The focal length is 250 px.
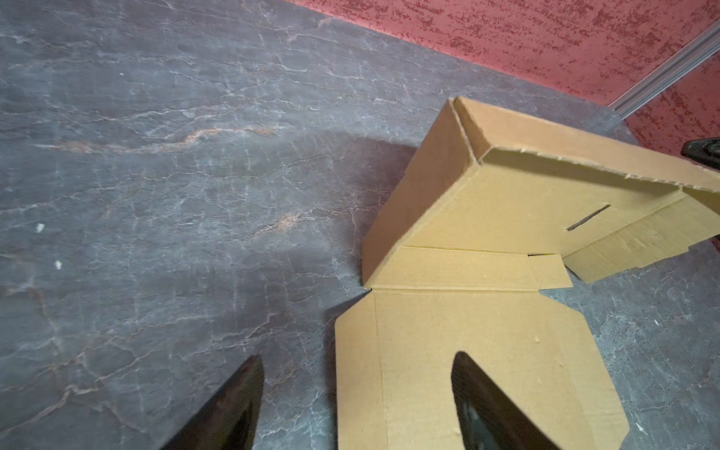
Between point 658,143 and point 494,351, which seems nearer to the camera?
point 494,351

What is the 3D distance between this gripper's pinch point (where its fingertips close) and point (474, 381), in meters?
0.041

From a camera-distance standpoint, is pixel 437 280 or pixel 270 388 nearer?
pixel 270 388

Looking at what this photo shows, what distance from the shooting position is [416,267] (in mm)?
238

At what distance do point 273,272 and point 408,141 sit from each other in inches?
8.69

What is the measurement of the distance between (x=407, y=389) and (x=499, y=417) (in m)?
0.143

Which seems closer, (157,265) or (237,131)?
(157,265)

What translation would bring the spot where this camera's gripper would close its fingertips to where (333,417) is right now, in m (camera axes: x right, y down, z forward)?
(-0.015, 0.070, 0.075)

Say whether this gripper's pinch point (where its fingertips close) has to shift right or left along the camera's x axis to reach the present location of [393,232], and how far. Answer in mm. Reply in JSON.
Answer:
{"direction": "right", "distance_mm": 24}

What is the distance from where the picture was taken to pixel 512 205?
0.662 ft

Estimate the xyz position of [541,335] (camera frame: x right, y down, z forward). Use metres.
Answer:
(0.180, 0.102, 0.247)

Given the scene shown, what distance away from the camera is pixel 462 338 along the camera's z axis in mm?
220

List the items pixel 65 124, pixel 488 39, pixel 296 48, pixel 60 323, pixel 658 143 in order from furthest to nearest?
pixel 658 143 > pixel 488 39 > pixel 296 48 > pixel 65 124 > pixel 60 323

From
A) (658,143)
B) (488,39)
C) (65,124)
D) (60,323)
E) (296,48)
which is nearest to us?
(60,323)

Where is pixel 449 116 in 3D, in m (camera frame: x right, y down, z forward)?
(0.044, -0.048, 0.122)

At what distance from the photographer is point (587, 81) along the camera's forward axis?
1.831 ft

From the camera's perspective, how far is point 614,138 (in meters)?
0.517

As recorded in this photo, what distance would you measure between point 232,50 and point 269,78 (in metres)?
0.055

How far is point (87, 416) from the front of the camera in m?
0.136

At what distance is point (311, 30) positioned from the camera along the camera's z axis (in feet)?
1.187

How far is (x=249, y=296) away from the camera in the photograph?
7.32 inches

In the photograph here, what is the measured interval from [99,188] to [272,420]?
0.651ft

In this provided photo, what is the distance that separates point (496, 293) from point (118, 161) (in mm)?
351

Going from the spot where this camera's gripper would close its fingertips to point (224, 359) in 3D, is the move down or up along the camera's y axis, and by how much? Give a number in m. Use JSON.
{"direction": "down", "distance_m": 0.032}

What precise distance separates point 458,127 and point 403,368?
16.6cm

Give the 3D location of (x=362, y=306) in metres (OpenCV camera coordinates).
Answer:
(0.005, 0.063, 0.206)

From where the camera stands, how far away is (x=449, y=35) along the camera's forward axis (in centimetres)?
46.0
